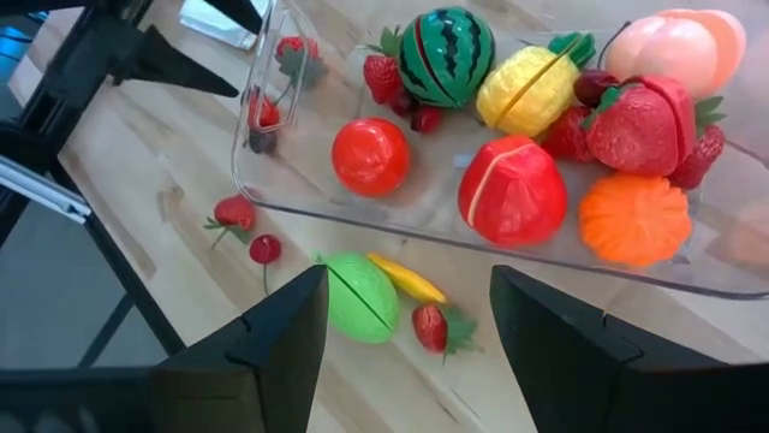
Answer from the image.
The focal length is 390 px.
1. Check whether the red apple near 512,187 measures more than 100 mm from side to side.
No.
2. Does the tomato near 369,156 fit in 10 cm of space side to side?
Yes.
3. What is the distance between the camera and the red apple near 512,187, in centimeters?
It's roughly 20.7 cm from the lens.
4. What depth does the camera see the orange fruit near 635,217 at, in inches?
Looks like 7.8 in.
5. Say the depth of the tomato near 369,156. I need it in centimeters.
25.8 cm, roughly.
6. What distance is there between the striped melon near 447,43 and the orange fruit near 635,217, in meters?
Approximately 0.144 m.
